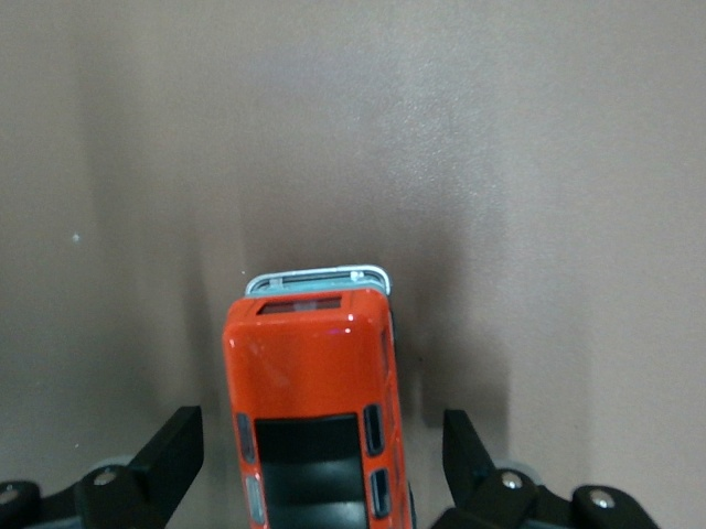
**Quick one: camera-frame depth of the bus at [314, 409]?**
Looking through the camera, the bus at [314, 409] is about 10.6 centimetres away.

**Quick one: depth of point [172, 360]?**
Looking through the camera, point [172, 360] is about 16.6 centimetres away.

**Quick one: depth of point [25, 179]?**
Looking through the camera, point [25, 179] is about 15.9 centimetres away.

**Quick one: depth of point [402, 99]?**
Looking through the camera, point [402, 99] is about 14.9 centimetres away.

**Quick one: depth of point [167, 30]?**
Looking through the camera, point [167, 30] is about 15.0 centimetres away.

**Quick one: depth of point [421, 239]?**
Looking through the camera, point [421, 239] is about 15.5 centimetres away.

